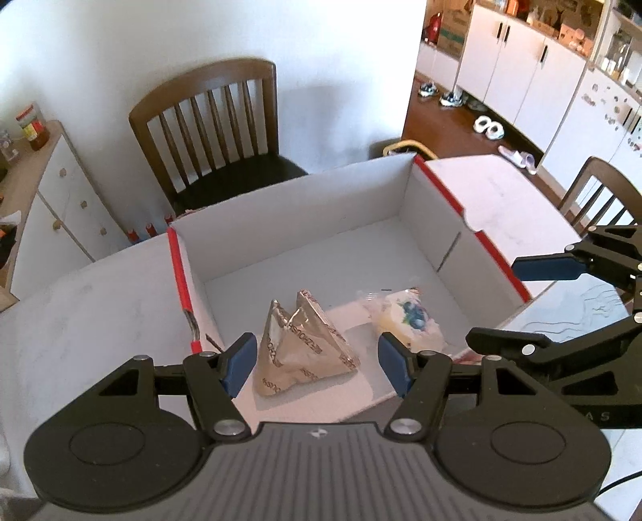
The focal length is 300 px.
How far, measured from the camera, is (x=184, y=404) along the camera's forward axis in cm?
26.8

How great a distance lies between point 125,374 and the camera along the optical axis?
2.95 inches

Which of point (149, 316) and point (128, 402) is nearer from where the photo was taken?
point (128, 402)

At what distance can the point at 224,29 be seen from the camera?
24.60 inches

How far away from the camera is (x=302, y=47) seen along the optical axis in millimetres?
769

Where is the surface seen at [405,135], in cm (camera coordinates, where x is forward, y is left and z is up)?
(185.1, -60.2, 89.9)

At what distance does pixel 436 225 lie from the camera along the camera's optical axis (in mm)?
321

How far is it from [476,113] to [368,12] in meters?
1.79

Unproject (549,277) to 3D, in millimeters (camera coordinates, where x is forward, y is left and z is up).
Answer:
(157, -155, -7)

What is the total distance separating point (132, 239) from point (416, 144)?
4.291ft

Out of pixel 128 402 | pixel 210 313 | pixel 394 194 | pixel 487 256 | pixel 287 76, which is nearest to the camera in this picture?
pixel 128 402

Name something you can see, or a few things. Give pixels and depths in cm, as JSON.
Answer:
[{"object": "silver foil packet", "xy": [305, 349], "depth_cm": 26.9}, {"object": "red-edged white box", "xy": [417, 192], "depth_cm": 33.5}]

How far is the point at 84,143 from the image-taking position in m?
0.68

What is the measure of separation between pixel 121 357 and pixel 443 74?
283.0 centimetres

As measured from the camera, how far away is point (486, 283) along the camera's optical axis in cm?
27.0

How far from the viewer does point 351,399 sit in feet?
0.91

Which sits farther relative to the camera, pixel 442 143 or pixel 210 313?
pixel 442 143

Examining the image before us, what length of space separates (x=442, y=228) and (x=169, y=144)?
80.3 centimetres
